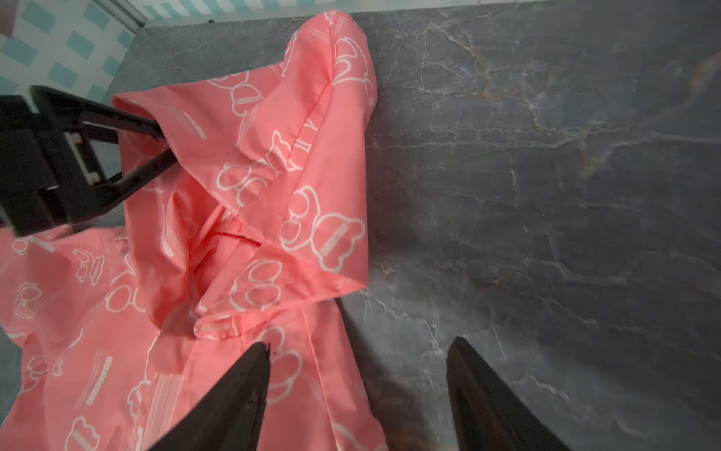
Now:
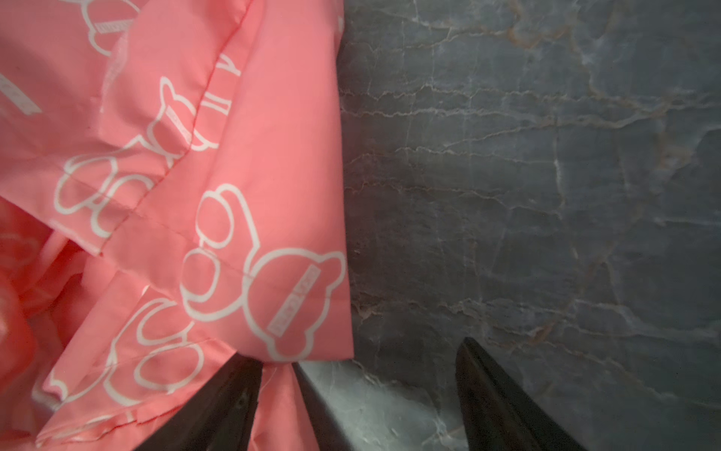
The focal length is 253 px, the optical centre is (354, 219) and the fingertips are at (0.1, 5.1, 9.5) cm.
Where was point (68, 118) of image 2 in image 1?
[223, 144]
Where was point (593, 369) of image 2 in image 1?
[539, 304]
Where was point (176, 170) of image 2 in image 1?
[279, 180]
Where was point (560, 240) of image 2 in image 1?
[515, 220]
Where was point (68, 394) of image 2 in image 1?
[208, 308]
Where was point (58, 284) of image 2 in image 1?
[203, 254]
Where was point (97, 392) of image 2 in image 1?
[225, 303]
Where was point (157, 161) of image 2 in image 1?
[270, 172]
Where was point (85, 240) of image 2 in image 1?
[231, 206]
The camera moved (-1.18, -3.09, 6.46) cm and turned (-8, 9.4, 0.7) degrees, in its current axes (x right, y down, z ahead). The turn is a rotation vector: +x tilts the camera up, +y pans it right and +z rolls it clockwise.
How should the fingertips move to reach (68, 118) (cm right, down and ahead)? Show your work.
In image 1: (223, 144)
Lens distortion: small
Without the rotation = (223, 144) rotated by (8, -9.4, -0.7) degrees = (154, 95)
Shift in x = 154 - 68 = 86 px
Pixels from centre = 154 - 354 = -200 px
Depth = (focal length × move right - pixels from centre × move ahead) / shift = (253 × (-1.18) - (-200) × 6.46) / 86 = (-298.54 - (-1292)) / 86 = 993.46 / 86 = 11.6 cm
Right of the camera ≈ -13.2 cm
Down from the camera ≈ -4.3 cm
From the fingertips = (right, down, depth) - fingertips = (-13.2, -4.3, 11.6) - (0.1, 5.1, 9.5) = (-13.3, -9.4, 2.1) cm
Between the fingers? no
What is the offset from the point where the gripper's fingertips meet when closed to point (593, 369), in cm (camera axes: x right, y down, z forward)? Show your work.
In image 1: (539, 304)
Lens distortion: small
Without the rotation = (539, 304) rotated by (8, -9.4, -0.7) degrees = (478, 258)
Shift in x = 478 - 593 = -115 px
Pixels from centre = 478 - 354 = 124 px
Depth = (focal length × move right - pixels from centre × move ahead) / shift = (253 × (-1.18) - 124 × 6.46) / (-115) = (-298.54 - 801.04) / (-115) = -1099.58 / (-115) = 9.6 cm
Right of the camera ≈ 9.1 cm
Down from the camera ≈ 5.3 cm
From the fingertips = (right, down, depth) - fingertips = (9.1, 5.3, 9.6) - (0.1, 5.1, 9.5) = (9.0, 0.2, 0.1) cm
Between the fingers? no
